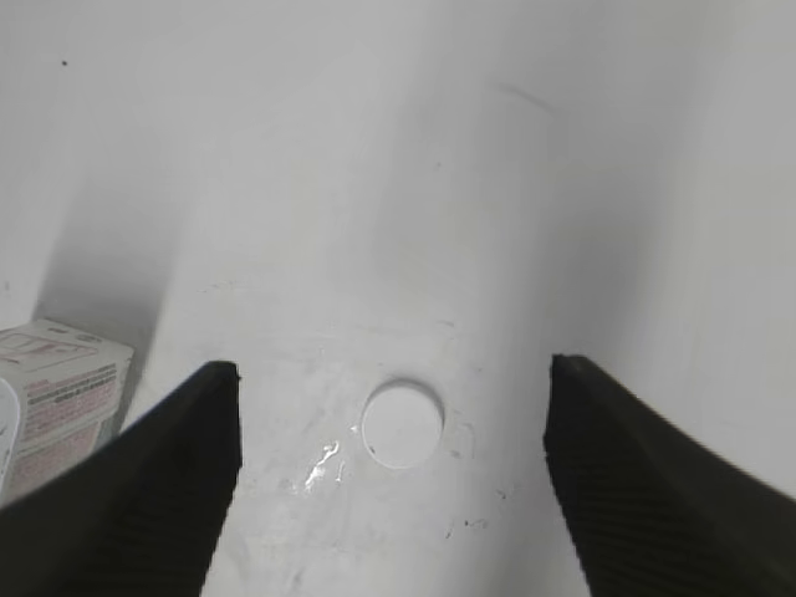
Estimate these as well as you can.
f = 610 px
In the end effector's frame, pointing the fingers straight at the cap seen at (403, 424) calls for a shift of 0.6 centimetres to the right and 11.3 centimetres down.
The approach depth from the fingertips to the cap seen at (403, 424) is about 13.7 centimetres.
